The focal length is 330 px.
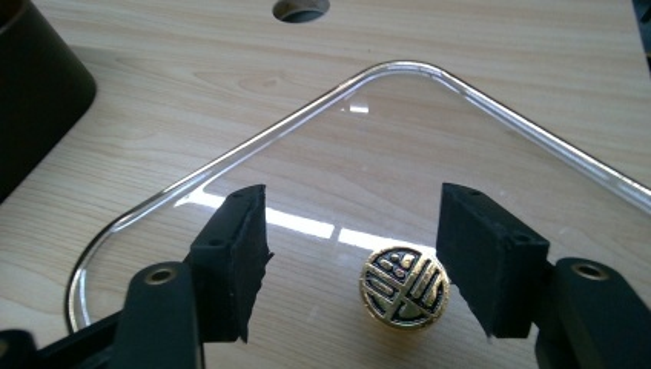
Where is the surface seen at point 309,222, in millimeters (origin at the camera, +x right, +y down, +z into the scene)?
(-8, 20, 175)

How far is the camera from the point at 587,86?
0.690 ft

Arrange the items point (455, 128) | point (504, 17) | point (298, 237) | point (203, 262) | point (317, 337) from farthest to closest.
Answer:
point (504, 17) → point (455, 128) → point (298, 237) → point (317, 337) → point (203, 262)

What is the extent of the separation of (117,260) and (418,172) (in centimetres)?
16.7

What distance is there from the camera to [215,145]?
0.690 feet

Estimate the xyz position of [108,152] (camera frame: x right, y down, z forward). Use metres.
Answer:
(-0.140, -0.020, 0.214)

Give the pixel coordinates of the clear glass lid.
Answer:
(461, 154)

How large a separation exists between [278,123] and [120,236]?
0.364 ft

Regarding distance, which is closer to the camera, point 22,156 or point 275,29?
point 22,156

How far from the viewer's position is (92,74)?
262 millimetres

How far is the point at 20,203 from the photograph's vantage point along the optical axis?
198 millimetres

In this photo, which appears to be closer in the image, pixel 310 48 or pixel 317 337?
pixel 317 337

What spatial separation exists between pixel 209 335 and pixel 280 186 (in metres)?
0.120

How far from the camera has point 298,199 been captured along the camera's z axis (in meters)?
0.183

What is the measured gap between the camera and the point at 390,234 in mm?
168

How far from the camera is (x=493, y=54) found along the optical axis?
0.234m

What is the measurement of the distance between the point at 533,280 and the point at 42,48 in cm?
27.6

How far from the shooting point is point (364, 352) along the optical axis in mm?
140
